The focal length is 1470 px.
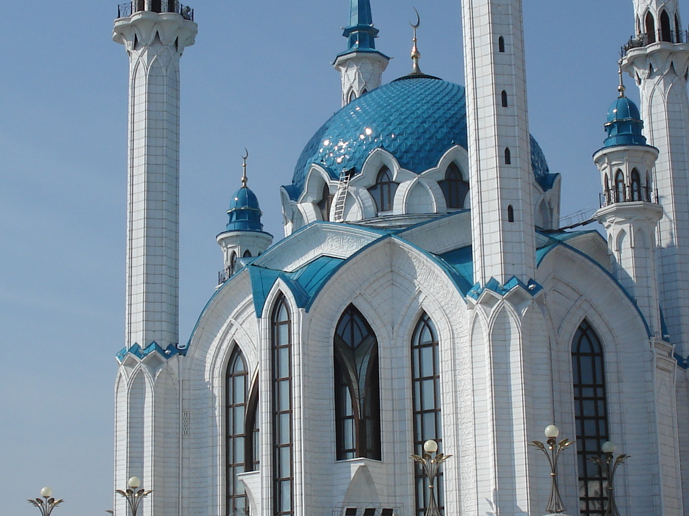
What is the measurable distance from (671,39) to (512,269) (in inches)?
592

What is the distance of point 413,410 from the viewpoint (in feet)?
144

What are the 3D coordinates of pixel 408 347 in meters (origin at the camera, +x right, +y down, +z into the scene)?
(1.94, 2.72, 44.49)

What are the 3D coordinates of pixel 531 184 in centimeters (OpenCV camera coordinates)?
(553, -217, 4360)

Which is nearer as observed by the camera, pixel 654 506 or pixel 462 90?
pixel 654 506

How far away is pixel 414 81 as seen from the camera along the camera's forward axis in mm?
55154

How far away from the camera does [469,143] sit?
44655 millimetres

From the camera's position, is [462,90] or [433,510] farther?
[462,90]

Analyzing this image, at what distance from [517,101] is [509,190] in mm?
2935

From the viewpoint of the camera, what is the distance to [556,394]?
4454 centimetres

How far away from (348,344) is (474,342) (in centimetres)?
440

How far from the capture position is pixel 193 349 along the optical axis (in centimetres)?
4753

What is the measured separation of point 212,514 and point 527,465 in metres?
10.9

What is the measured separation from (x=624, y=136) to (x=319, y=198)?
36.7 ft

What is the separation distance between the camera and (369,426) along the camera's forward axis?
44065 millimetres

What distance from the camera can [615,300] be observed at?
1818 inches

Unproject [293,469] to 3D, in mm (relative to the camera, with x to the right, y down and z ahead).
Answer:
(-1509, 6281, 43471)

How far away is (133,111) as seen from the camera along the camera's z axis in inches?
1968

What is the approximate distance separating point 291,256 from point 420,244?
186 inches

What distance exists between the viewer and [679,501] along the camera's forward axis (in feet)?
150
